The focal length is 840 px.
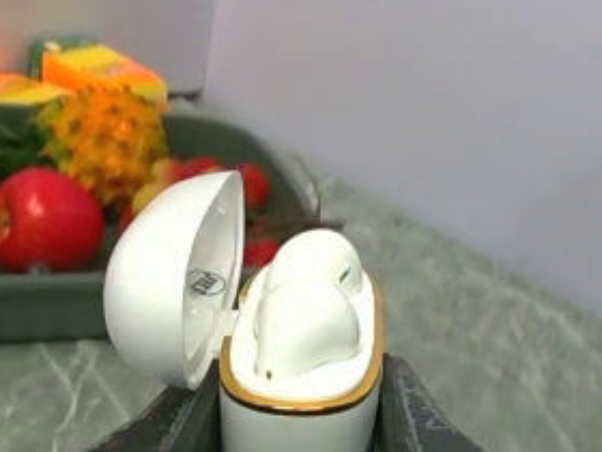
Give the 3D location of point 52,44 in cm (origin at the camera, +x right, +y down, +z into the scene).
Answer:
(-23.9, -17.5, 83.7)

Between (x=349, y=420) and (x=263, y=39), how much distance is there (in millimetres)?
853

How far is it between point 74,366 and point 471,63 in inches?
18.07

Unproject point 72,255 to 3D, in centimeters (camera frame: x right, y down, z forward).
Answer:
(-15.6, 2.1, 58.5)

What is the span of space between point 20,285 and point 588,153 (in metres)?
0.494

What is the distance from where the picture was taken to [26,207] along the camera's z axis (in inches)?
22.60

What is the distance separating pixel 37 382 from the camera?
20.82 inches

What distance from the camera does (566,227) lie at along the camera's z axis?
2.545 feet

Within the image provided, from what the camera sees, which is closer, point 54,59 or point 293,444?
point 293,444

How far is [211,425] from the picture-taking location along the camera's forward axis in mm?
116

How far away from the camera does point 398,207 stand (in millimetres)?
880

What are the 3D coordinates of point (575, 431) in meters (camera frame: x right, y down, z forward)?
(0.198, 0.148, 0.589)

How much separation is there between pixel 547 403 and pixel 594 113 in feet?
0.887

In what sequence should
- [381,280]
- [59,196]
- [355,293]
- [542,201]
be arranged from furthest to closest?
[542,201], [381,280], [59,196], [355,293]

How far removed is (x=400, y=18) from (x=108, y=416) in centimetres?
48.9

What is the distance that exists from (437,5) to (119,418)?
48.9 cm

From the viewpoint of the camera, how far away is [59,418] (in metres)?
0.506

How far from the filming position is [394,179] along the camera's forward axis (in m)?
0.879

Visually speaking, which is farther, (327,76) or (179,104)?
(179,104)

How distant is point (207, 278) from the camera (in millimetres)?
127

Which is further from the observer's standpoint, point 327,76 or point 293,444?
point 327,76

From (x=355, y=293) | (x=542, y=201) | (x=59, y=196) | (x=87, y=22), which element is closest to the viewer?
(x=355, y=293)

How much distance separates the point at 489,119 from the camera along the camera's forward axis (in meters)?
0.793
